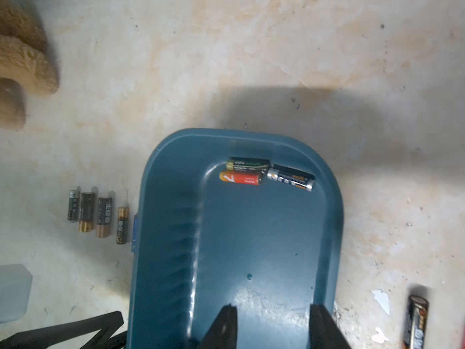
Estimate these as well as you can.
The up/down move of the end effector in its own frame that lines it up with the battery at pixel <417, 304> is 5.7cm down.
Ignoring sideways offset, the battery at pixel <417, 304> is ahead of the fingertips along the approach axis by 5.4cm.
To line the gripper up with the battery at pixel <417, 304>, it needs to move 11.0cm to the right.
